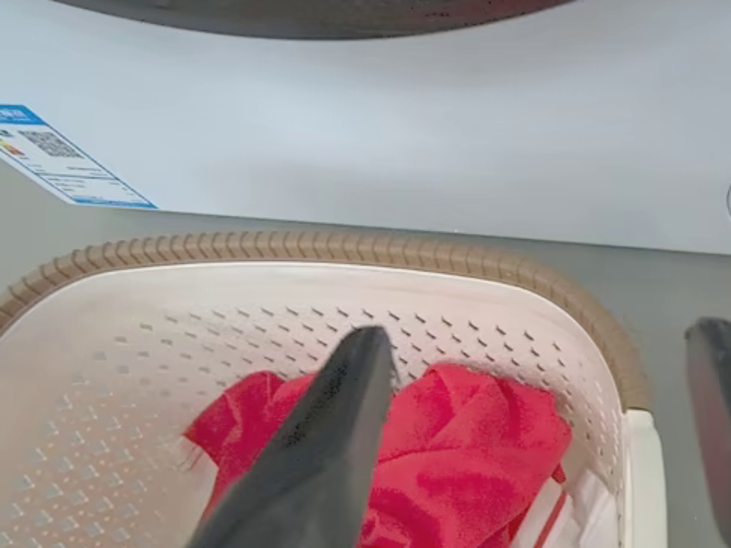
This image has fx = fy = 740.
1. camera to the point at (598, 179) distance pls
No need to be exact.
Approximately 34 cm.
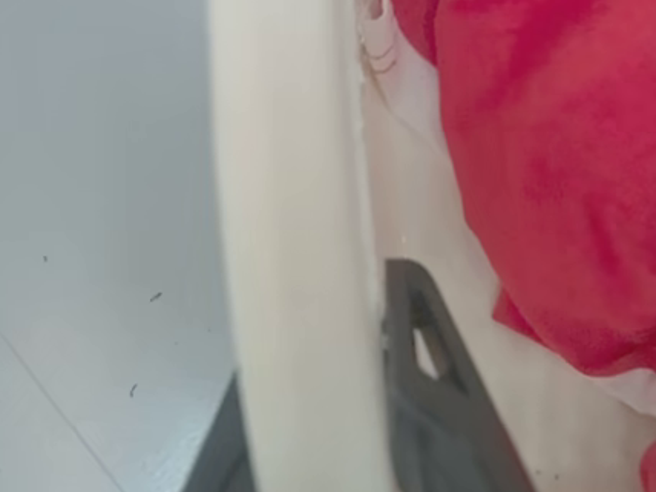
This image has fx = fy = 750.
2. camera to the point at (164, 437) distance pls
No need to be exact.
Approximately 24 cm.
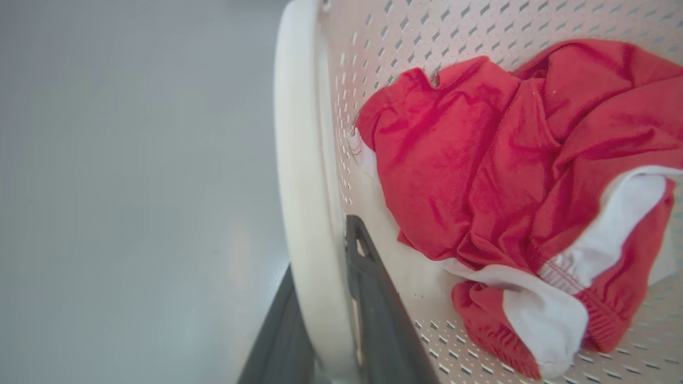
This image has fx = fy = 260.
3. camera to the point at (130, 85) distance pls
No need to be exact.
Approximately 34 cm.
